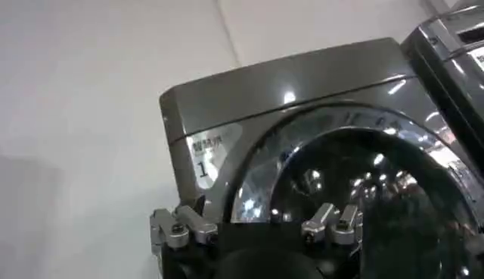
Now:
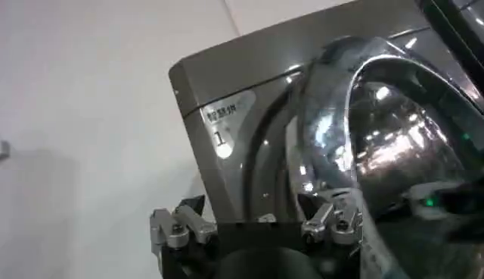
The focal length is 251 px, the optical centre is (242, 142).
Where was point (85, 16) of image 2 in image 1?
[89, 29]
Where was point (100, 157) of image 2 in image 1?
[87, 170]
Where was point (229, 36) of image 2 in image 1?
[228, 63]
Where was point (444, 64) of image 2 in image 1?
[427, 113]
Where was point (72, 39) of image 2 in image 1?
[74, 51]
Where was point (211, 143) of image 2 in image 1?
[194, 173]
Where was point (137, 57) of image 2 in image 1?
[135, 74]
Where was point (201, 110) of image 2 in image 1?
[187, 139]
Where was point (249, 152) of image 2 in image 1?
[232, 186]
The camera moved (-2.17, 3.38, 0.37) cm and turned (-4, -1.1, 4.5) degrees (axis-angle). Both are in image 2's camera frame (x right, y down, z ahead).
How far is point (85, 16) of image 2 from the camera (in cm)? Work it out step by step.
Same point in image 1: (89, 29)
Lens distortion: small
With the camera's turn undone = (89, 29) rotated by (4, 1.1, -4.5) degrees = (81, 21)
Shift in y = 21 - 16 = 5 px, too small to triangulate
Depth by eye: about 144.5 cm
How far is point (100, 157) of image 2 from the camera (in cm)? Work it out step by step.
Same point in image 1: (87, 170)
Lens distortion: small
With the camera's turn undone = (87, 170) rotated by (4, 1.1, -4.5) degrees = (97, 164)
Shift in y = 164 - 157 = 7 px, too small to triangulate
Depth by eye: about 123.6 cm
